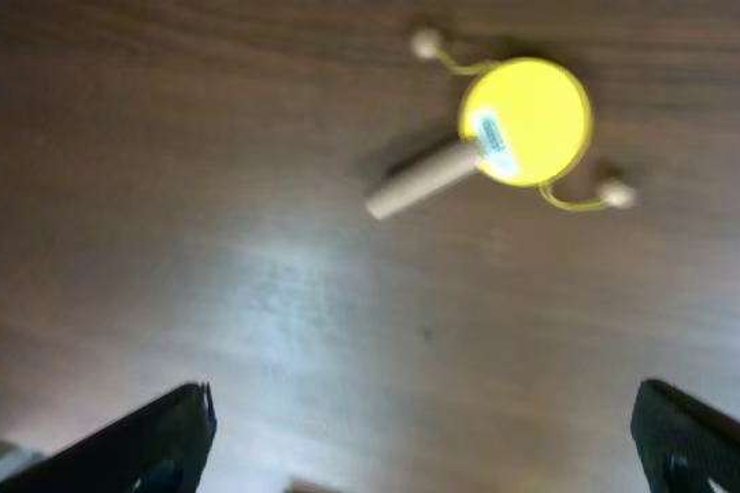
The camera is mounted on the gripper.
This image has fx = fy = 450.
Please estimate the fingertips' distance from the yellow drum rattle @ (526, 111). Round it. 0.13 metres
